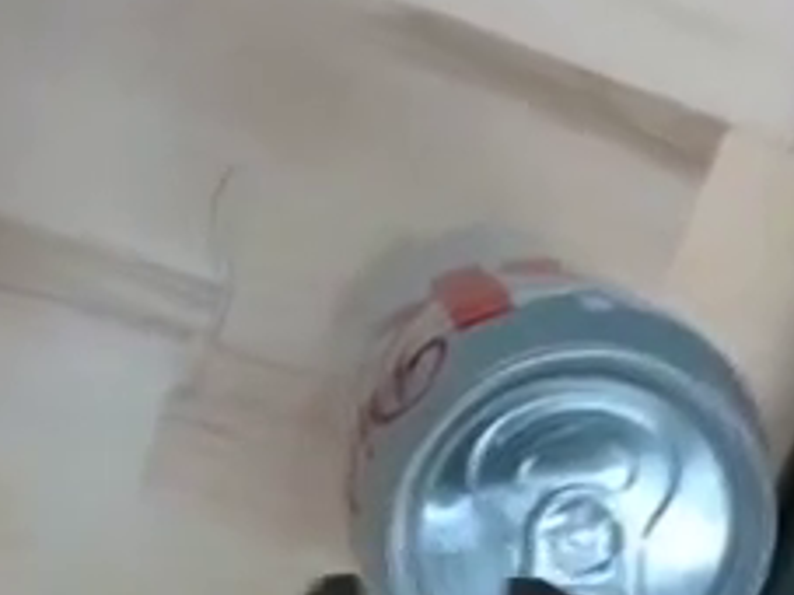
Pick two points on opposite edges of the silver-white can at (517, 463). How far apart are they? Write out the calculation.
Real span ≈ 5.9 cm
Opposite edges: (351, 463), (764, 463)
Span in pixels = 764 - 351 = 413 px
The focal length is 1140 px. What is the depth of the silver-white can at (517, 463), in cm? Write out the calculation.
Distance from the camera = focal length · real span / span in pixels = 1140 · 5.9 / 413 = 16.3 cm
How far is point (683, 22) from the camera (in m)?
0.26
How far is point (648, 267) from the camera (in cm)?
27.3
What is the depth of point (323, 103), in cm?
26.1
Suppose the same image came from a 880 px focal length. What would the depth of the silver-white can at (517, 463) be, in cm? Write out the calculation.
Distance from the camera = focal length · real span / span in pixels = 880 · 5.9 / 413 = 12.6 cm
